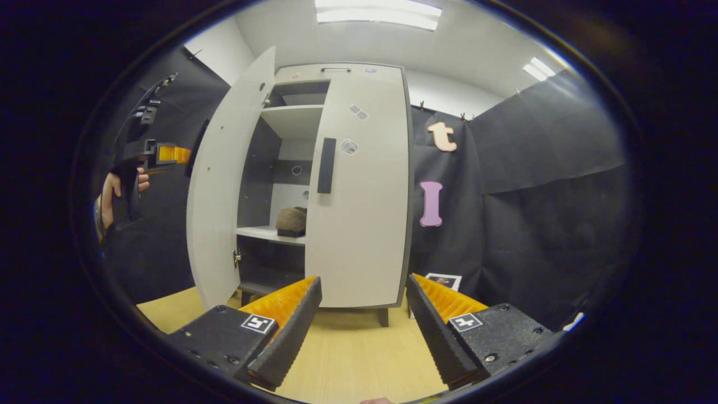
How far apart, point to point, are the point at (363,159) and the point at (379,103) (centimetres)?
The distance is about 23.7 cm.
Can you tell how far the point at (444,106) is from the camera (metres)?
Somewhere near 1.186 m.
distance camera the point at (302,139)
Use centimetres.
The depth is 73.0 cm.
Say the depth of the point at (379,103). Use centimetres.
About 48.0 cm.
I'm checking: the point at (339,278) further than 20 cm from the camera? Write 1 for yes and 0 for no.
1
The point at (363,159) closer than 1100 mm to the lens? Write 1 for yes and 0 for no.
1
